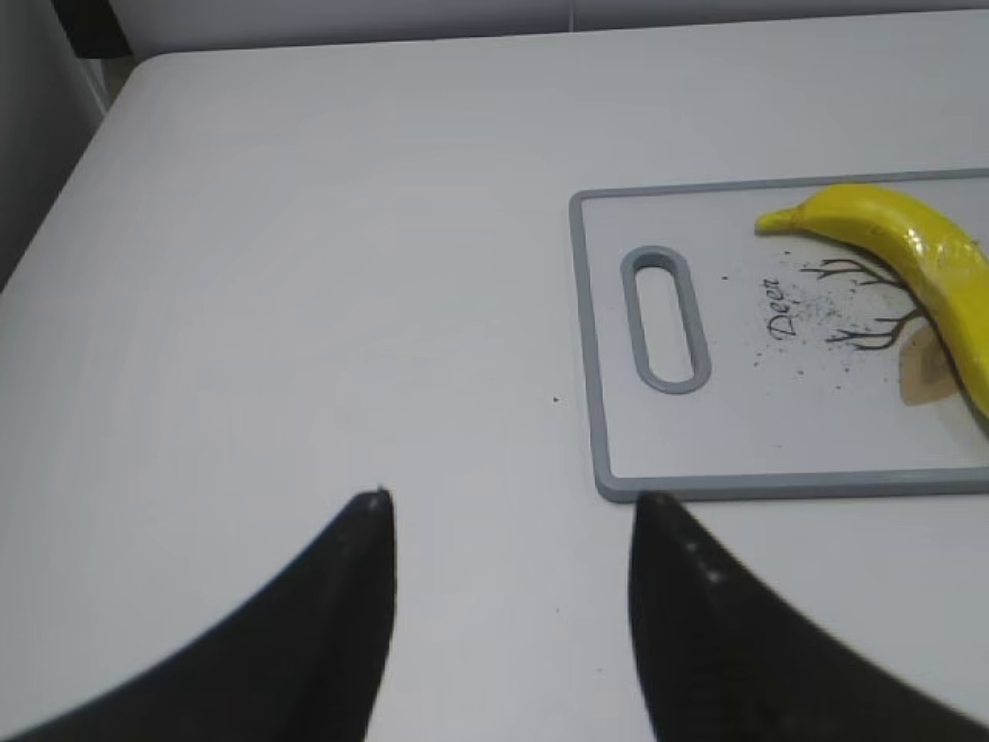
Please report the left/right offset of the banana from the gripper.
9.2 inches right
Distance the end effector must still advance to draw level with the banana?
11.7 inches
